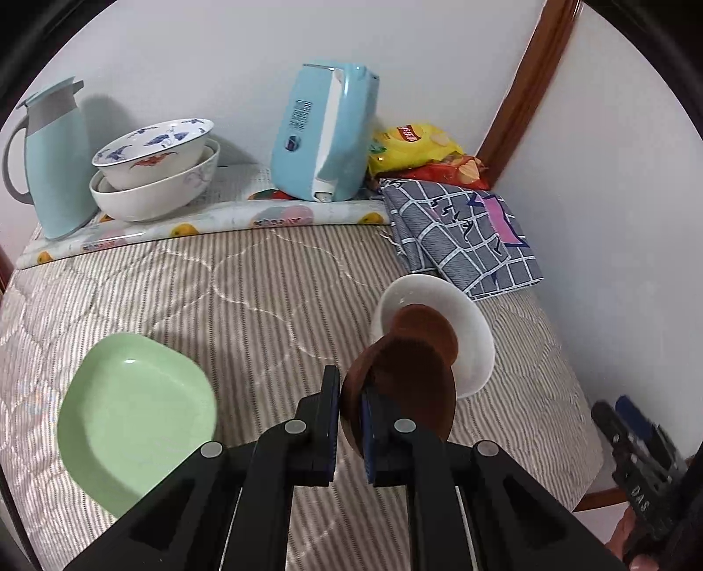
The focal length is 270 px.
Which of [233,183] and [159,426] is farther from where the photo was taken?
[233,183]

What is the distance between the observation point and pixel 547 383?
0.976ft

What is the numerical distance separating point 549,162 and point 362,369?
2.035 ft

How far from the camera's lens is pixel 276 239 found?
31.7 centimetres

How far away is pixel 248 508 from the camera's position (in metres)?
0.04

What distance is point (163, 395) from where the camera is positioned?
17.4 centimetres

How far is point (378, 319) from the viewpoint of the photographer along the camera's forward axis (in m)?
0.21

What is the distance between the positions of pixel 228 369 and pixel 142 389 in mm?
83

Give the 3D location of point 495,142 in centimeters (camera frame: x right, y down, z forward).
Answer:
(35.2, -38.5, 48.4)

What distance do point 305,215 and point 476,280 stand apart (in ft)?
0.72

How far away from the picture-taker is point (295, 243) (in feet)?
1.05

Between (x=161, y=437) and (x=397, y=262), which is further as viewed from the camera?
(x=397, y=262)

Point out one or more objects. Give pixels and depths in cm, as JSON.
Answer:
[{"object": "striped table cover", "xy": [246, 286], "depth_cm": 26.9}, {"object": "brown bowl", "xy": [409, 387], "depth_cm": 13.0}]

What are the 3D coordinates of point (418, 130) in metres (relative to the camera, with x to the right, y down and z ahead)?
(0.127, -0.314, 0.399)

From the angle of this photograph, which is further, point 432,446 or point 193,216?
point 193,216

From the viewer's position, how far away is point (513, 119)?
42.1cm

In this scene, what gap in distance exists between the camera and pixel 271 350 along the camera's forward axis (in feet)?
0.78
